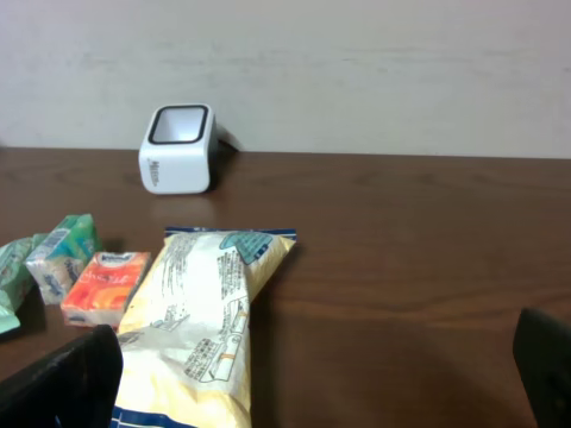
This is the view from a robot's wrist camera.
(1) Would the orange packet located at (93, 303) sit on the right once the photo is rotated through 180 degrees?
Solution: yes
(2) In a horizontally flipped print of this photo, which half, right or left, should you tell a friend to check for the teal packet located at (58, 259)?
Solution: right
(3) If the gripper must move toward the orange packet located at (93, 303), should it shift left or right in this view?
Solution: left
